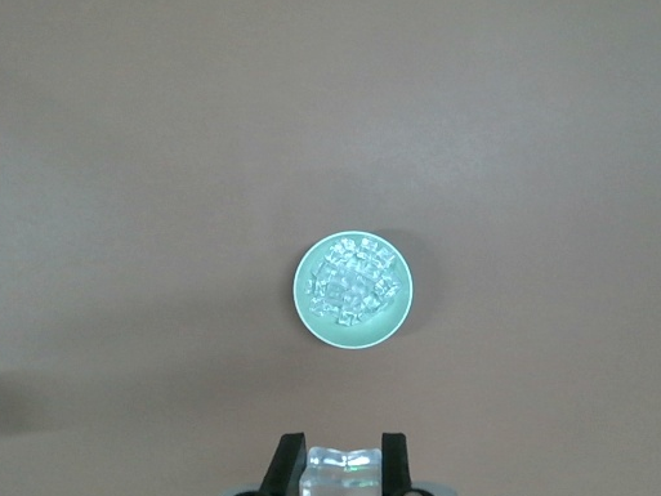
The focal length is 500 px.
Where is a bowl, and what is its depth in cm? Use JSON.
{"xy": [353, 291], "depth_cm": 58.7}
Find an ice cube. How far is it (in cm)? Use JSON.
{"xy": [340, 494], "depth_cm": 14.6}
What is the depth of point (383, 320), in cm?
58.9
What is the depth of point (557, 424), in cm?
65.0
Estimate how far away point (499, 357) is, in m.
0.635
